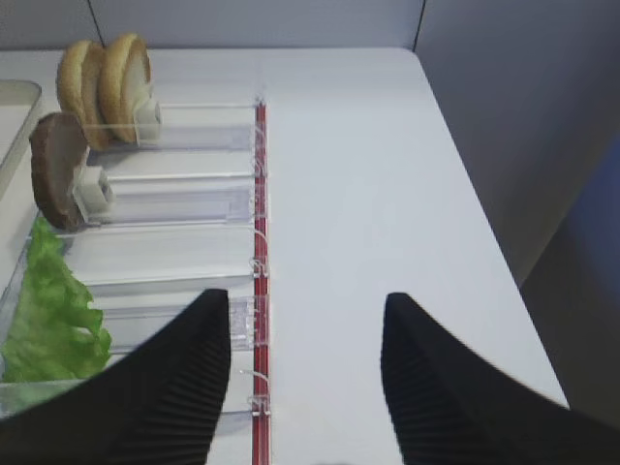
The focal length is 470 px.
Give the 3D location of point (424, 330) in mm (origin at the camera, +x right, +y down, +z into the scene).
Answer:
(23, 23, 96)

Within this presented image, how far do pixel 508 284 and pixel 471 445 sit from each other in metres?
0.35

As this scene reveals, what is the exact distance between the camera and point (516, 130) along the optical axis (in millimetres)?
727

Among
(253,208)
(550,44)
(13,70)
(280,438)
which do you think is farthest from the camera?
(550,44)

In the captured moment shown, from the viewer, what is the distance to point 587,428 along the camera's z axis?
0.06 meters

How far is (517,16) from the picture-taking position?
23.29 inches

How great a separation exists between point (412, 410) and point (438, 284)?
11.69 inches

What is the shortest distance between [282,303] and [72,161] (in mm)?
191

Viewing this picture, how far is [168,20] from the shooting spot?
57.6 cm

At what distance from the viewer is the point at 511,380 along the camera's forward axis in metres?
0.08

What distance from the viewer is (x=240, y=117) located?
0.51m

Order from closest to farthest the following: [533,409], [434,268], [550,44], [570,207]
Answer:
[533,409], [434,268], [550,44], [570,207]

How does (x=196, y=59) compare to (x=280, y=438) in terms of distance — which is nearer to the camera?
(x=280, y=438)

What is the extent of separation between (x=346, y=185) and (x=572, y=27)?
0.40 m

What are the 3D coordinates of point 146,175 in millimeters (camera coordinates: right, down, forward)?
(-156, -40, 446)

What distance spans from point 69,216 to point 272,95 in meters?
0.27

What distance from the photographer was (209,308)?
103mm

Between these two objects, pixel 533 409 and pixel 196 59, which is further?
pixel 196 59

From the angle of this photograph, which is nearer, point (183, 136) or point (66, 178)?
point (66, 178)

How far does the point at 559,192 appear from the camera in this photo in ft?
2.75

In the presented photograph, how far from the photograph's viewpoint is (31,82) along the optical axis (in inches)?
19.59

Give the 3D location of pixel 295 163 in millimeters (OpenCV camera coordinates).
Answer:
(-17, -54, 467)

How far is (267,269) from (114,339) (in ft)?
0.40
